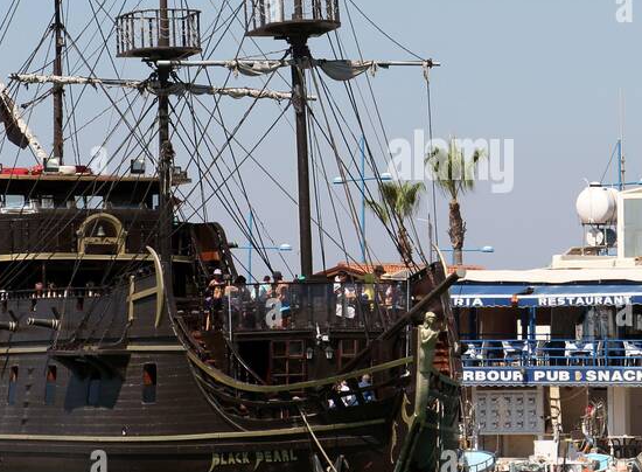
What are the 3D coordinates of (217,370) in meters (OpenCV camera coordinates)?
(-2.52, 3.29, 50.48)

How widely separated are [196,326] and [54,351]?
4.60 meters

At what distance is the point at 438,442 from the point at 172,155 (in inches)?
468

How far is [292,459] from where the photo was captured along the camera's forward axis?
50.0m

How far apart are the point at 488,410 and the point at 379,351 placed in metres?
26.0

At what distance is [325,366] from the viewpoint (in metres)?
50.1

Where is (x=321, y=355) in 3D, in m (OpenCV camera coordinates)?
(0.02, 2.91, 50.13)

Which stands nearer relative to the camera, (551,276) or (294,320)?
(294,320)

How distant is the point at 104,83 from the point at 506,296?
17.9m

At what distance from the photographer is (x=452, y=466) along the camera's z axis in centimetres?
5351

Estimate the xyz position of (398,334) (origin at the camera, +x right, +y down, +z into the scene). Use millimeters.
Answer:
(1858, 2362, 49193)

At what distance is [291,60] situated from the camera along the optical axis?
2208 inches

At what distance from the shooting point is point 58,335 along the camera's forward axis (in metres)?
54.6

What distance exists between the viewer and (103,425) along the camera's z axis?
53.6 meters

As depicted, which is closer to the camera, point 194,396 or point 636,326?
point 194,396

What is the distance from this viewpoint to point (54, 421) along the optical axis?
55610 millimetres

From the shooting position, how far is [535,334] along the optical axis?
78180 millimetres

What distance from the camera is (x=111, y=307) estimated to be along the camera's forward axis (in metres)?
52.9

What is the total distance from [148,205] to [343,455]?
1330 cm

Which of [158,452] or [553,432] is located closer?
[158,452]

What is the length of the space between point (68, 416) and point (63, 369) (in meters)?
1.24
